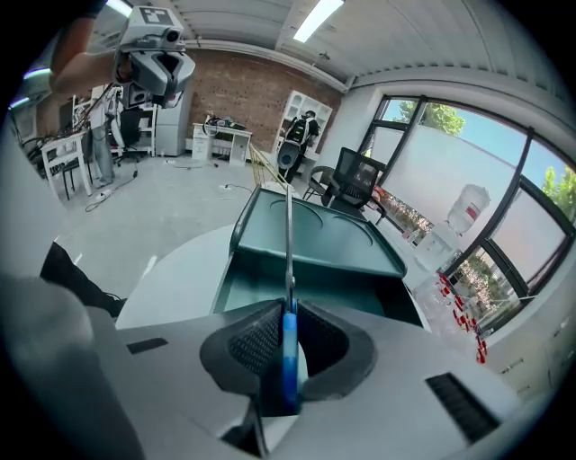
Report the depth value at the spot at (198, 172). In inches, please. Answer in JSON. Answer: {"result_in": 83.5}
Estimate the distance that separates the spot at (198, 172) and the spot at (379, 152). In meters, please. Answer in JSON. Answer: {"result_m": 3.753}
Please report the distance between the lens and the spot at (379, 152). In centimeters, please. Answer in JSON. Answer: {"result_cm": 243.7}
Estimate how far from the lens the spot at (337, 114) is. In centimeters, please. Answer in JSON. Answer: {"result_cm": 315.5}
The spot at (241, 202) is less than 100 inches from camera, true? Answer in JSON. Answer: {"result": true}
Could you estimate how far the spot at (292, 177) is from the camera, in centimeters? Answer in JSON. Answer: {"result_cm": 278.8}
